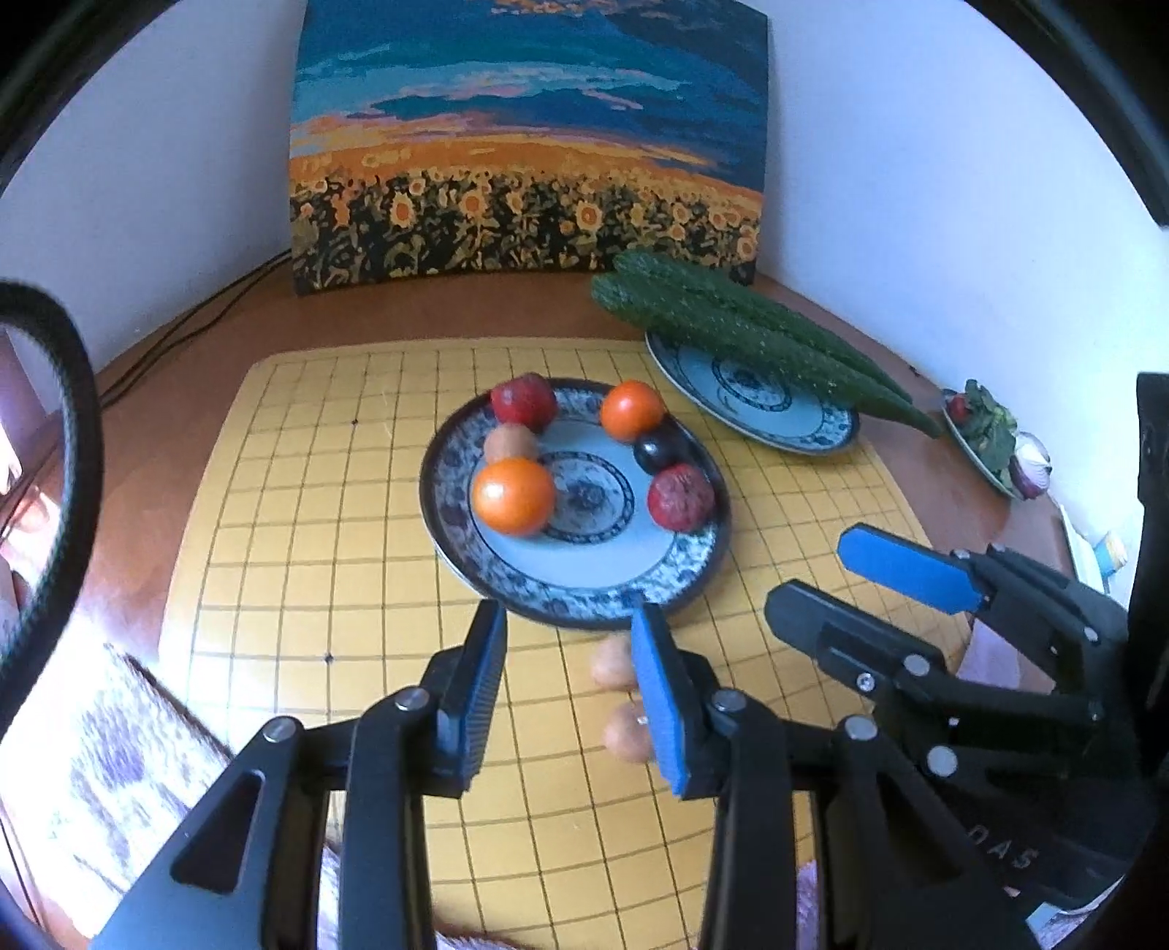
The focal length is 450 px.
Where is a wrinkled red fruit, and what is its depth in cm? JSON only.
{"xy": [679, 499], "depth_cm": 19.2}
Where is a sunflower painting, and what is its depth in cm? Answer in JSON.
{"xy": [460, 133], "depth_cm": 28.3}
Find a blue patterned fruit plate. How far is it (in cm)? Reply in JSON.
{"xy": [603, 559], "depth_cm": 19.7}
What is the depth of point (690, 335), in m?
0.275
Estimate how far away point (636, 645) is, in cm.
10.8
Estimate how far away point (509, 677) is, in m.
0.162
